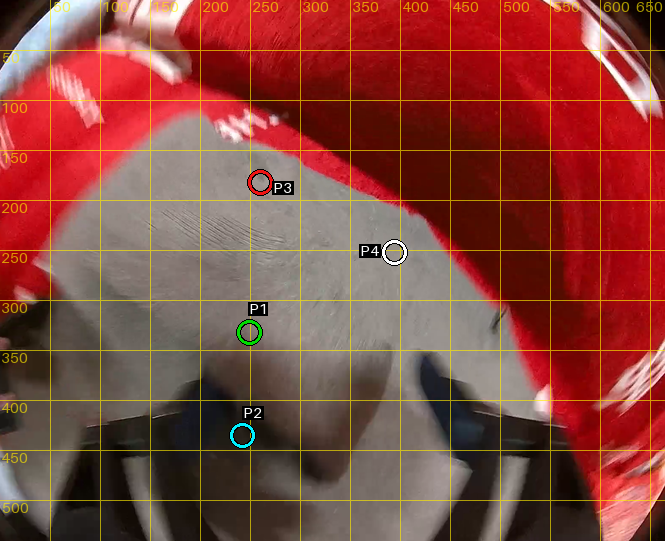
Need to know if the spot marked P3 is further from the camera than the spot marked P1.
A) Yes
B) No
A
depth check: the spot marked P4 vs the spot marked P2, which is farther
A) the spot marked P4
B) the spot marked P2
A
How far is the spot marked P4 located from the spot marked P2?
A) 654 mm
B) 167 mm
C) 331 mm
B
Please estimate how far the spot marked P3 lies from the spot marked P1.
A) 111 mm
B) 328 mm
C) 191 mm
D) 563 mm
A
